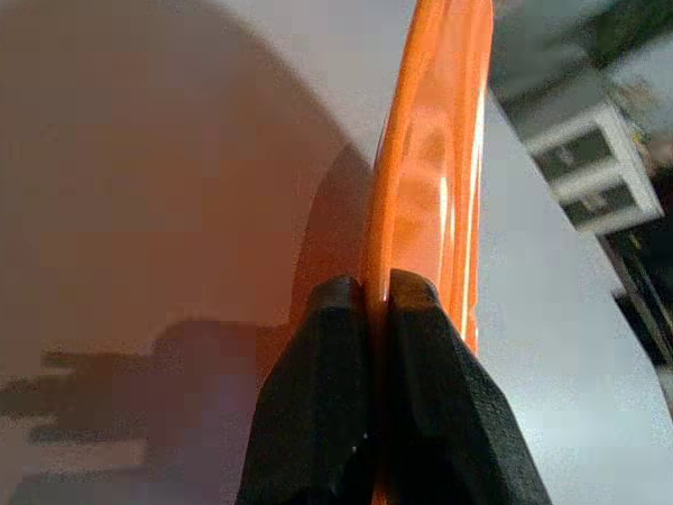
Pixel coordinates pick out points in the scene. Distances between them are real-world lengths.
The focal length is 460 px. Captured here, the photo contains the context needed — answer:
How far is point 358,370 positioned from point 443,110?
5.82 inches

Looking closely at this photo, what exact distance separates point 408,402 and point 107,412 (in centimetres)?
8.0

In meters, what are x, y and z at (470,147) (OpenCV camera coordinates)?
(0.061, -0.048, 0.208)

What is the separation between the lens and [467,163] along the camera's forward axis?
207 mm

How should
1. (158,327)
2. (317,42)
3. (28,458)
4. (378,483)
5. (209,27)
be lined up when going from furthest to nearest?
(317,42), (209,27), (158,327), (28,458), (378,483)

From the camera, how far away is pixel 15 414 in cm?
9.6

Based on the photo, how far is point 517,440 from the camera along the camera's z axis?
0.06 meters

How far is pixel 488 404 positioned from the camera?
0.214 feet

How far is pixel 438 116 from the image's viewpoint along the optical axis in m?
0.18

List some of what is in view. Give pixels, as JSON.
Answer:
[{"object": "orange plate", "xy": [434, 171]}]

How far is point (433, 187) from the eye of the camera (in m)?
0.19

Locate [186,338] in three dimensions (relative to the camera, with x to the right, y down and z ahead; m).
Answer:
(-0.043, 0.025, 0.131)

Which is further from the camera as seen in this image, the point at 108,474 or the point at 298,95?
the point at 298,95

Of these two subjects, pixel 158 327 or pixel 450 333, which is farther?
pixel 158 327

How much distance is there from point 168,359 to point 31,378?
0.03 metres

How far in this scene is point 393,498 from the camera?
0.230 ft

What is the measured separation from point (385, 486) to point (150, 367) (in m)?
0.07

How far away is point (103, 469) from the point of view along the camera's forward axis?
10.3 cm
